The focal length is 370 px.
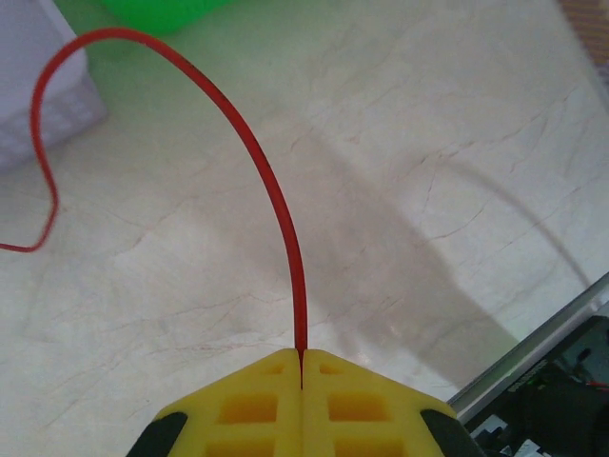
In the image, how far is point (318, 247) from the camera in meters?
0.296

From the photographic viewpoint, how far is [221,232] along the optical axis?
0.923 feet

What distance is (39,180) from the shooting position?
259 millimetres

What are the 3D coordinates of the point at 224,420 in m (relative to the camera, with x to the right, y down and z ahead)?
(-0.014, 0.035, 0.068)

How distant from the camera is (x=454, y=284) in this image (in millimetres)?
316

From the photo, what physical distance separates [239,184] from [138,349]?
0.458ft

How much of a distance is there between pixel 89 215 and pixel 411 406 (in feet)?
0.865

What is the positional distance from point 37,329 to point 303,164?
0.729 ft

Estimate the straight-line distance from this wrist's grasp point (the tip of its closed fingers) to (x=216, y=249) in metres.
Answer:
0.198

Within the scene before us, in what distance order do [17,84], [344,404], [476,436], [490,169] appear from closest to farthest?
1. [344,404]
2. [17,84]
3. [476,436]
4. [490,169]

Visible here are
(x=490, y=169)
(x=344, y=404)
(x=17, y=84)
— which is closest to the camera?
(x=344, y=404)

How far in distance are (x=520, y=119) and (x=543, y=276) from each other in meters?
0.147

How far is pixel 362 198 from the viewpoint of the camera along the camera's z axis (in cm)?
30.7

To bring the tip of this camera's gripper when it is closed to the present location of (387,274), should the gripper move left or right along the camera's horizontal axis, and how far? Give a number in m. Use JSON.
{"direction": "right", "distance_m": 0.071}

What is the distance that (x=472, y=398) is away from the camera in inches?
12.08

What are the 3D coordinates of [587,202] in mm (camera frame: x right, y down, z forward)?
(276, -26, 354)

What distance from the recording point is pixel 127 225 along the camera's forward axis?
0.269 metres

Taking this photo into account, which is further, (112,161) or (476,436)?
(476,436)

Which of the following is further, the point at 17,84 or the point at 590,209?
the point at 590,209

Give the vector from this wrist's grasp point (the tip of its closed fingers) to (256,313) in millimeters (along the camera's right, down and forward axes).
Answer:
(-33, 28, 188)

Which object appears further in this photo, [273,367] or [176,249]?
[176,249]

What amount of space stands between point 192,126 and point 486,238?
0.869 feet

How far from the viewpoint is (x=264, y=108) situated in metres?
0.298

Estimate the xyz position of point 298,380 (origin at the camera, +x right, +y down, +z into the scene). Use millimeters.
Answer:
(0, 30, 75)

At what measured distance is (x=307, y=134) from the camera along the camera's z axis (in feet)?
0.994

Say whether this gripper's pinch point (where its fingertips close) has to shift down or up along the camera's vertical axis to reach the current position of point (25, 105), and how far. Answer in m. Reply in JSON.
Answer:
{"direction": "up", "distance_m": 0.098}

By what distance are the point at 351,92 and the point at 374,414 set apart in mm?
288
